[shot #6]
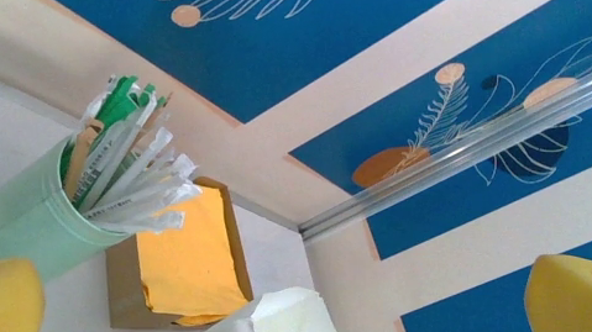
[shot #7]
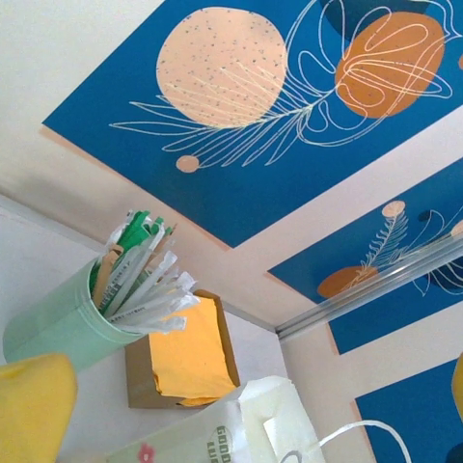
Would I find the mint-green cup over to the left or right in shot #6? Left.
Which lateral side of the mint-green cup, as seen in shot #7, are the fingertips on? Right.
